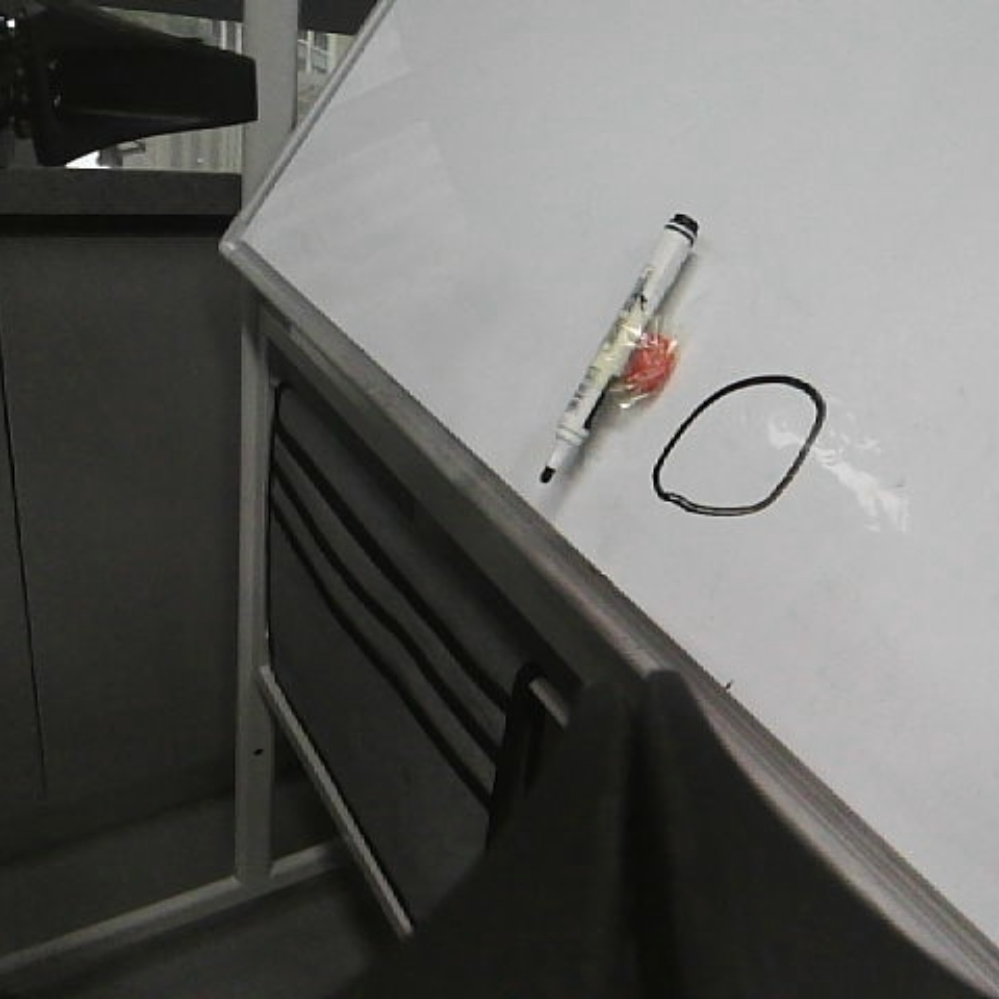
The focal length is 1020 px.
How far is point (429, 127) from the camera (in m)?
0.660
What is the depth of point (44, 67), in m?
0.320
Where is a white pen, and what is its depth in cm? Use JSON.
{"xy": [660, 271], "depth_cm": 47.2}
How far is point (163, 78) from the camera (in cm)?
33.9
